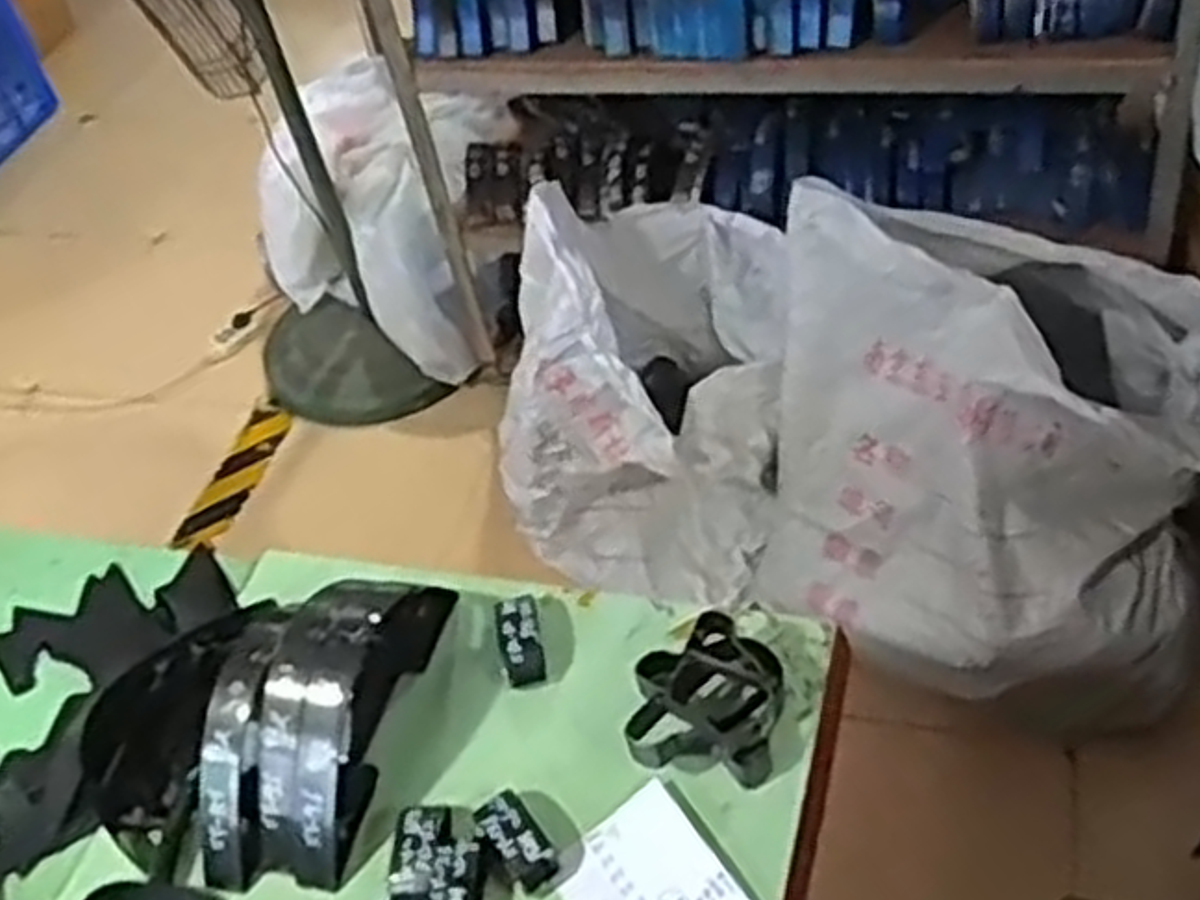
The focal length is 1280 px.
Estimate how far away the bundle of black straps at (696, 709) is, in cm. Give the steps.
Edge pixels: (716, 611), (690, 762)
Actual span ≈ 11.6 cm
Span in the image = sqrt((716 - 690)^2 + (762 - 611)^2) = 153 px
Distance = focal length * actual span / span in the image = 1280 * 11.6 / 153 = 97.0 cm
